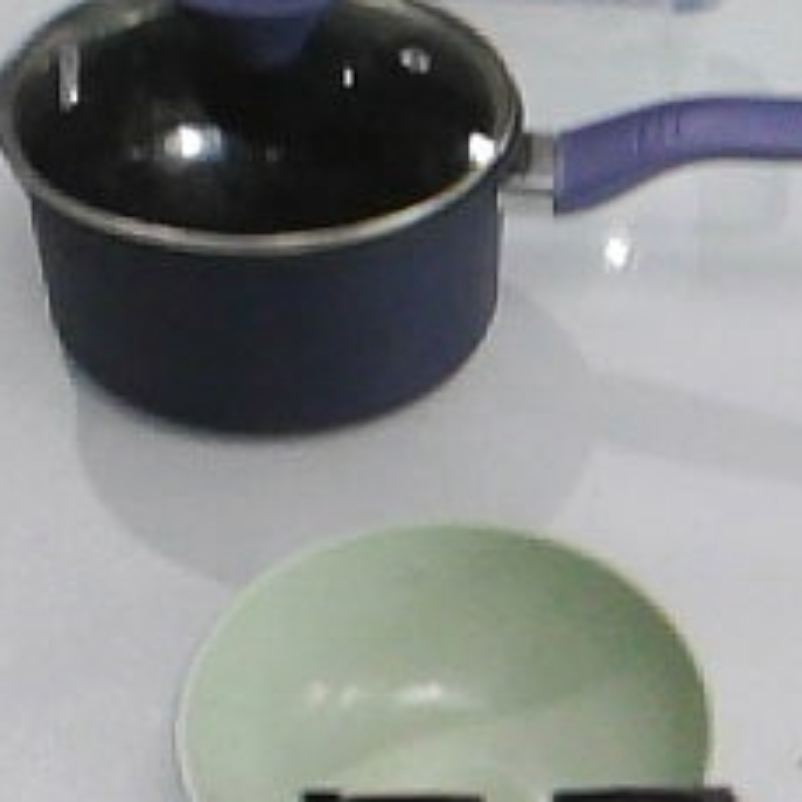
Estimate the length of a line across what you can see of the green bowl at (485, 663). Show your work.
Actual span ≈ 13.6 cm
Opposite edges: (179, 709), (705, 702)
Span in the image = √((705 - 179)² + (709 - 702)²) = 526 px
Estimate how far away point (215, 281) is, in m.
0.525
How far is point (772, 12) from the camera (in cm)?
80.9
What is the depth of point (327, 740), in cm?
49.3
